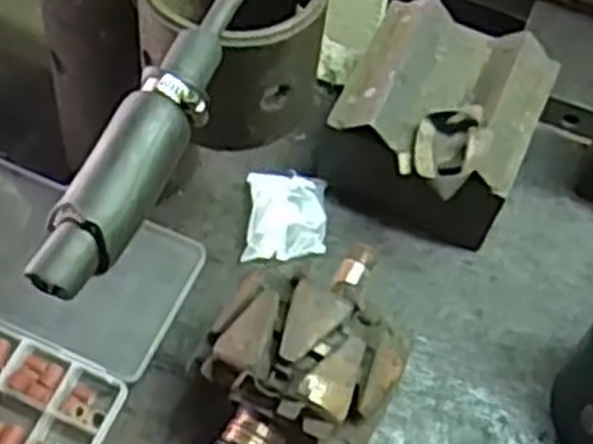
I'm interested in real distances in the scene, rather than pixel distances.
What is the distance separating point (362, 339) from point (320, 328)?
2.7 cm

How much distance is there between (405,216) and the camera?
642mm

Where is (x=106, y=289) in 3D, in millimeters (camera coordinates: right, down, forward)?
(-118, 42, 583)

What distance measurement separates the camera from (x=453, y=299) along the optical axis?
611 mm

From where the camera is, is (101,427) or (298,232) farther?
(298,232)

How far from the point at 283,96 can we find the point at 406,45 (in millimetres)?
183

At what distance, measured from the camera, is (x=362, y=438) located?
19.20 inches

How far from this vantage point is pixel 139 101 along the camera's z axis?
1.204 feet

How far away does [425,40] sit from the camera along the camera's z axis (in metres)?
0.612

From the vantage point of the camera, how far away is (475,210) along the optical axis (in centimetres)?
62.8

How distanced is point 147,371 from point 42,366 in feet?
0.203

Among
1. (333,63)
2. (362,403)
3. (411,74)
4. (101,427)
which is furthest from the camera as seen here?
(333,63)

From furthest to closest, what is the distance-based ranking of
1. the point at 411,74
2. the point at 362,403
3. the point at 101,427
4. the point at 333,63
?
the point at 333,63, the point at 411,74, the point at 101,427, the point at 362,403

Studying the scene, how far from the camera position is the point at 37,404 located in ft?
1.790

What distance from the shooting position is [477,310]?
0.608 meters

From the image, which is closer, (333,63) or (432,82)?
(432,82)

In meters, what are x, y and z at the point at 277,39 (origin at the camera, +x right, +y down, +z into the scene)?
(-0.008, -0.080, 0.409)

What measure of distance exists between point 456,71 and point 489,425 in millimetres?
224

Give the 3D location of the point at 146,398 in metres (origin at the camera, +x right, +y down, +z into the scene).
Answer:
(-0.089, 0.105, 0.558)

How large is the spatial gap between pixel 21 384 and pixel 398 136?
268 millimetres

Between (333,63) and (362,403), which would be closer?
(362,403)

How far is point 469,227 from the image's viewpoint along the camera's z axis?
2.073 feet

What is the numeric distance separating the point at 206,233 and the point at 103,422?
0.145m
